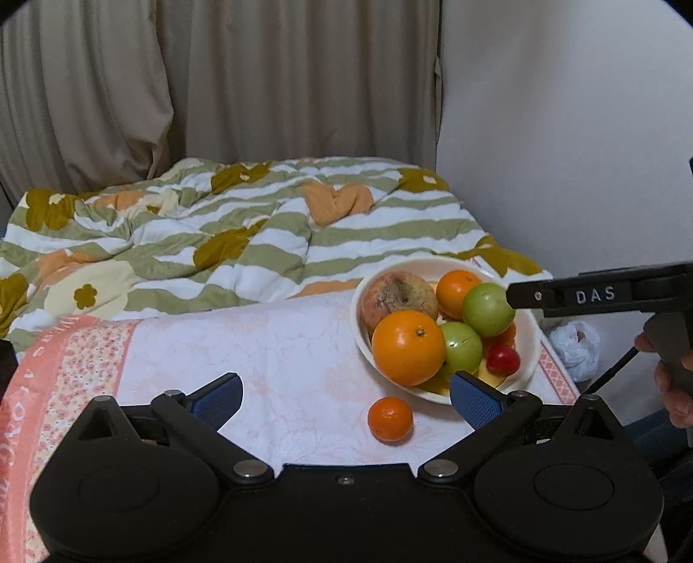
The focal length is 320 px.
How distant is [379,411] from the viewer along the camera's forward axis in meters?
0.243

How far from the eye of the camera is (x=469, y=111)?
37.70 inches

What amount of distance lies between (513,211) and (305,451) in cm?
94.3

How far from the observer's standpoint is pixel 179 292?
25.17 inches

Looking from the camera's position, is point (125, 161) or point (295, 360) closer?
point (295, 360)

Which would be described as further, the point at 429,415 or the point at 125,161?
the point at 125,161

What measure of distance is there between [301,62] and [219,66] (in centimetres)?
32.5

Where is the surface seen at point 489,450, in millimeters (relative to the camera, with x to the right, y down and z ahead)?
(35, 36, 67)

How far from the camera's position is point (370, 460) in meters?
0.239

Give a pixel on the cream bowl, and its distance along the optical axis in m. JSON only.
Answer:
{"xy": [531, 347], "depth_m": 0.290}

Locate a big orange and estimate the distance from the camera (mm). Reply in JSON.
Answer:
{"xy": [408, 347], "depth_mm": 228}

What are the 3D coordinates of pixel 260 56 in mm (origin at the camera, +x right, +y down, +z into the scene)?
(-334, -955, 959)

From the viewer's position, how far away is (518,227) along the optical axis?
0.885 meters

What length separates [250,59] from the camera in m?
0.961

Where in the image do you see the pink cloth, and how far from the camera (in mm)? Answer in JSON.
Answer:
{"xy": [282, 347], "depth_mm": 321}

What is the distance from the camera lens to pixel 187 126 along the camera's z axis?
1068 mm

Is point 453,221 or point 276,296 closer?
point 276,296

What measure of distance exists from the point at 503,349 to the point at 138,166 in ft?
4.709

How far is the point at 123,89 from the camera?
793mm

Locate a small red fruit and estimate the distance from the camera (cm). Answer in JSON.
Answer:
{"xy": [503, 360], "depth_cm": 28.2}

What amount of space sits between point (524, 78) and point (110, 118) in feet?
4.816

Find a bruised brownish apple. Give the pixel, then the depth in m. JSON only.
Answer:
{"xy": [399, 299], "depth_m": 0.284}

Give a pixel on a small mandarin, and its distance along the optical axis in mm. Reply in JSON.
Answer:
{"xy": [390, 419], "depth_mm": 237}
